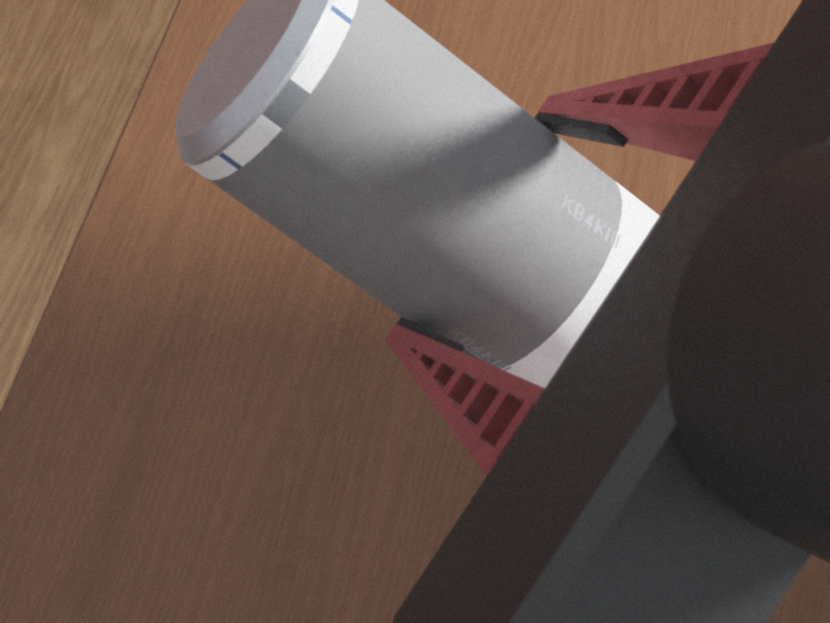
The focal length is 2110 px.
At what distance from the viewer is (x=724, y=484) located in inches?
12.45

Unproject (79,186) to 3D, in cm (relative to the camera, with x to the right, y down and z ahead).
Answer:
(-33.1, -12.4, 209.2)

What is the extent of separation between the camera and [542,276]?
0.451m

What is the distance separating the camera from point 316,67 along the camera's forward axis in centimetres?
42.6

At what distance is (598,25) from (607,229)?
54.0 cm

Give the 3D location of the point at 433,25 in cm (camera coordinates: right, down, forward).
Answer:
(0.9, -13.3, 98.2)

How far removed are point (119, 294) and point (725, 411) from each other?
598 mm

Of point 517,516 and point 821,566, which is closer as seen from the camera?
point 517,516

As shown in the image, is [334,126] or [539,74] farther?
[539,74]

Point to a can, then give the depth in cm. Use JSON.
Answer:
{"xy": [410, 176], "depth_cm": 43.7}

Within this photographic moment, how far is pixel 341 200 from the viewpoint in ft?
1.435

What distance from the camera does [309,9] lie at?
1.407 feet

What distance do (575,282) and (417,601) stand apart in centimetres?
12.1

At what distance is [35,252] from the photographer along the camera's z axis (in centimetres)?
203.7

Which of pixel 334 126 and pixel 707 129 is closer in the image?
pixel 707 129

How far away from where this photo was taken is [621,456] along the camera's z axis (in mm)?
326

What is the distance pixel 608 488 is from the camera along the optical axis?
0.325 metres

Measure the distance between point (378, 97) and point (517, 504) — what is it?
0.119m
